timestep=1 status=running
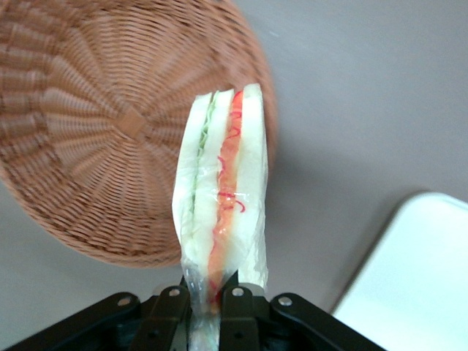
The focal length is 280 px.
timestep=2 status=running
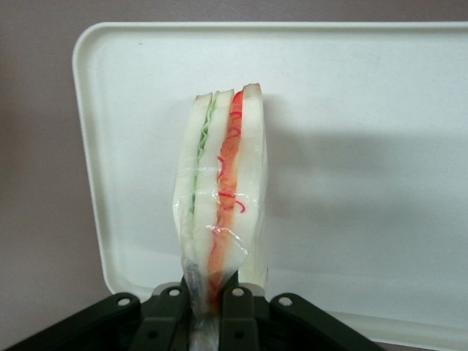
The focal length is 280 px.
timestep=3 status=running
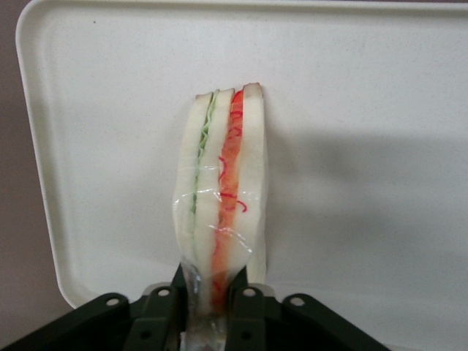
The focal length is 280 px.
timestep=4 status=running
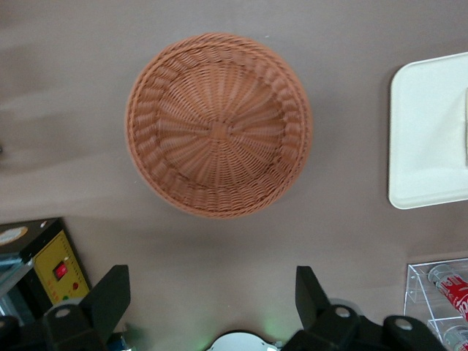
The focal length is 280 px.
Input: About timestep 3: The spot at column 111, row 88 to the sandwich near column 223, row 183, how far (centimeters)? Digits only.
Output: 12.9
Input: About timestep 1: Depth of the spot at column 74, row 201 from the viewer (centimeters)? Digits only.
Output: 32.3
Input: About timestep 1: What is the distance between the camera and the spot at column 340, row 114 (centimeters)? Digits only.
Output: 28.2
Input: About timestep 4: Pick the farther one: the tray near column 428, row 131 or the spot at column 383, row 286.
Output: spot at column 383, row 286
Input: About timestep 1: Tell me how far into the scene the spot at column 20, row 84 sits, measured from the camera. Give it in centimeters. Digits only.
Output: 28.8
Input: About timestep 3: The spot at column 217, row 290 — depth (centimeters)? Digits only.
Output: 12.6
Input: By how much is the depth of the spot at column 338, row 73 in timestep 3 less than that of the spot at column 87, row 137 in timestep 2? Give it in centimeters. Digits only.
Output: 6.8
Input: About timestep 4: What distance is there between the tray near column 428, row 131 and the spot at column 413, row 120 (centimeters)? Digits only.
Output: 3.6
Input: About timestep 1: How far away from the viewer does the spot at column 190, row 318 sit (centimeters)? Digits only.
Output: 12.0
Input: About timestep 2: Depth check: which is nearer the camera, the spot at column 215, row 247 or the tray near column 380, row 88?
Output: spot at column 215, row 247
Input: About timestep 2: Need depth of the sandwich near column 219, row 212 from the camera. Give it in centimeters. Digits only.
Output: 13.8
